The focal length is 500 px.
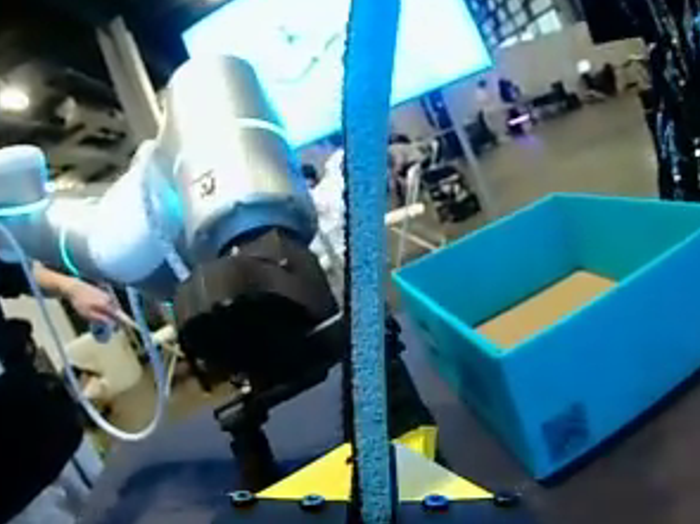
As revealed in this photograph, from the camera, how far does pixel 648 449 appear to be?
35.9cm

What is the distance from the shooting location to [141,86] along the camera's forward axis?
5535mm

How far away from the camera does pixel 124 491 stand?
2.339 feet

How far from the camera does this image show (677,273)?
38.0cm

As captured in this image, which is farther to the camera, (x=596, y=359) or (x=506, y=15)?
(x=506, y=15)

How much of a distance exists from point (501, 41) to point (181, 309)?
6888 millimetres

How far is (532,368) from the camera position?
1.212 ft

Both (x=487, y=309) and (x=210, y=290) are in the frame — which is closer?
(x=210, y=290)

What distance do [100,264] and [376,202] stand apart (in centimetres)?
41.6

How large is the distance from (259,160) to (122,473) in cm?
73.8

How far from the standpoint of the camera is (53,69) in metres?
5.286

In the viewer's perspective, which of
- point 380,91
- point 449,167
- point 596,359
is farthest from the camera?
point 449,167

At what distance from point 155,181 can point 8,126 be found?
686.1 cm

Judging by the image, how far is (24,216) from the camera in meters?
0.670

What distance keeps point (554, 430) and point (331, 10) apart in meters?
1.615

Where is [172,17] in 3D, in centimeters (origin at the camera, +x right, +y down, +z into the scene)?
(-232.8, -313.5, 561.5)

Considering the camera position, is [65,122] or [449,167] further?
[65,122]

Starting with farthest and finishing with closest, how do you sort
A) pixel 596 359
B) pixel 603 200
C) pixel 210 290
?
pixel 603 200 → pixel 596 359 → pixel 210 290

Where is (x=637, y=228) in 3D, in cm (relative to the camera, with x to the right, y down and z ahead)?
(36.3, -4.3, 56.0)

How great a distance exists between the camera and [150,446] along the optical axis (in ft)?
2.810

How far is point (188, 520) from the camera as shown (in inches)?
22.39

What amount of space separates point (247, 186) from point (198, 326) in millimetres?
110

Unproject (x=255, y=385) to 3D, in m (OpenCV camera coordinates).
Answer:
(-0.060, 0.077, 0.304)
